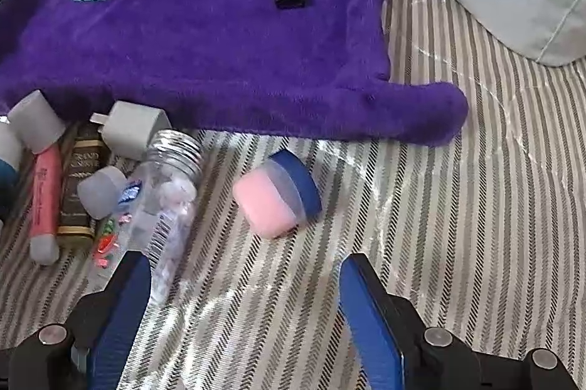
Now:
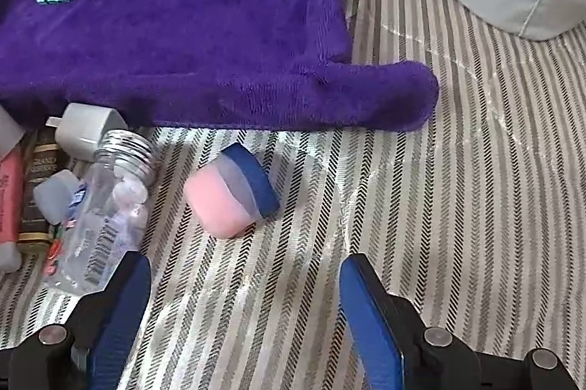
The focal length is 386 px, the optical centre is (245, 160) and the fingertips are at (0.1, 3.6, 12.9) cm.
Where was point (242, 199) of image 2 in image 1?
[290, 202]
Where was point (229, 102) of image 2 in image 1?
[279, 110]
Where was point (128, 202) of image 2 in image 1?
[178, 200]
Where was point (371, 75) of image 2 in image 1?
[412, 94]
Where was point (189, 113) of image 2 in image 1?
[236, 118]
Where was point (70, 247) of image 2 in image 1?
[125, 241]
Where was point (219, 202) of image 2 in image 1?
[268, 204]
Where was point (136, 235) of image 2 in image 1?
[183, 232]
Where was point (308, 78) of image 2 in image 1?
[356, 93]
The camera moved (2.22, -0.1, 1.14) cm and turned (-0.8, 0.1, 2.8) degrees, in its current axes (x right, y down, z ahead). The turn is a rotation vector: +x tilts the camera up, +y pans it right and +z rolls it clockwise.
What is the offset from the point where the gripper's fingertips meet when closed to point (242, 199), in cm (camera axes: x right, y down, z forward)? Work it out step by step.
In image 1: (290, 202)
Lens distortion: small
Corrected for the turn = (290, 202) rotated by (0.8, -0.1, -2.8) degrees = (291, 194)
Disparity in x = 291 − 242 = 49 px
Pixels from centre = 291 − 245 = 46 px
Depth = (focal length × move right − pixels from centre × move ahead) ÷ disparity = (386 × 2.22 − 46 × 1.14) ÷ 49 = (856.92 − 52.44) ÷ 49 = 804.48 ÷ 49 = 16.4 cm
Right of the camera = (x − centre x) × depth ÷ focal length = (242 − 245) × 16.4 ÷ 386 = -0.1 cm
Down from the camera = (y − centre y) × depth ÷ focal length = (199 − 160) × 16.4 ÷ 386 = 1.7 cm
From the fingertips = (right, down, depth) − fingertips = (-0.1, 1.7, 16.4) − (0.1, 3.6, 12.9) = (-0.2, -1.9, 3.5) cm
Between the fingers? no
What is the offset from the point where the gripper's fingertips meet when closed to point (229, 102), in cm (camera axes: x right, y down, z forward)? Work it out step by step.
In image 1: (279, 110)
Lens distortion: small
Corrected for the turn = (279, 110) rotated by (0.8, -0.1, -2.8) degrees = (276, 103)
Disparity in x = 276 − 229 = 47 px
Pixels from centre = 276 − 245 = 31 px
Depth = (focal length × move right − pixels from centre × move ahead) ÷ disparity = (386 × 2.22 − 31 × 1.14) ÷ 47 = (856.92 − 35.34) ÷ 47 = 821.58 ÷ 47 = 17.5 cm
Right of the camera = (x − centre x) × depth ÷ focal length = (229 − 245) × 17.5 ÷ 386 = -0.7 cm
Down from the camera = (y − centre y) × depth ÷ focal length = (102 − 160) × 17.5 ÷ 386 = -2.6 cm
From the fingertips = (right, down, depth) − fingertips = (-0.7, -2.6, 17.5) − (0.1, 3.6, 12.9) = (-0.8, -6.2, 4.6) cm
Between the fingers? no
